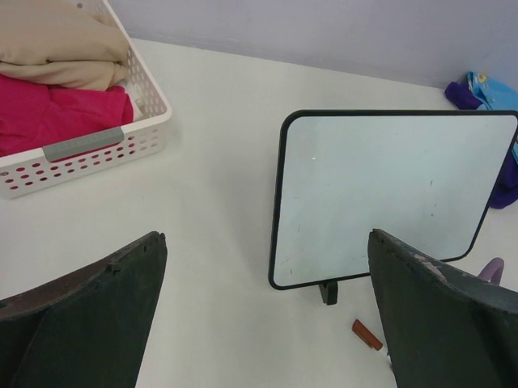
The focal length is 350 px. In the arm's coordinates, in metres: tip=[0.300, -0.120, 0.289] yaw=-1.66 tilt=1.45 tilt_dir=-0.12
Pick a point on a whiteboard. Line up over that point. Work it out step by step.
Whiteboard: pixel (392, 171)
Spot straight below the gripper: (203, 345)
Offset right in the picture ≈ 0.173 m
Offset up in the picture ≈ 0.157 m
Picture right, in the arm's axes = (cos(yaw), sin(yaw)) = (cos(-1.66), sin(-1.66)) = (-0.089, -0.996)
Picture up, in the arm's axes = (-sin(yaw), cos(yaw)) = (0.996, -0.089)
Move = offset right * picture right + offset up * picture up = 0.173 * (-0.089, -0.996) + 0.157 * (0.996, -0.089) = (0.141, -0.186) m
New position = tip + move = (0.300, -0.120) + (0.141, -0.186) = (0.441, -0.306) m
Distance to move = sqrt(0.141^2 + (-0.186)^2) = 0.233 m
Lined up to begin with (within 0.02 m)? 0.233 >= 0.02, so no
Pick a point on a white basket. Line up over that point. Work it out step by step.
White basket: pixel (23, 173)
Spot straight below the gripper: (203, 345)
Offset right in the picture ≈ -0.208 m
Offset up in the picture ≈ 0.153 m
Picture right, in the arm's axes = (cos(yaw), sin(yaw)) = (cos(-1.66), sin(-1.66)) = (-0.089, -0.996)
Picture up, in the arm's axes = (-sin(yaw), cos(yaw)) = (0.996, -0.089)
Move = offset right * picture right + offset up * picture up = -0.208 * (-0.089, -0.996) + 0.153 * (0.996, -0.089) = (0.171, 0.194) m
New position = tip + move = (0.300, -0.120) + (0.171, 0.194) = (0.471, 0.074) m
Distance to move = sqrt(0.171^2 + 0.194^2) = 0.259 m
Lined up to begin with (within 0.02 m)? 0.259 >= 0.02, so no
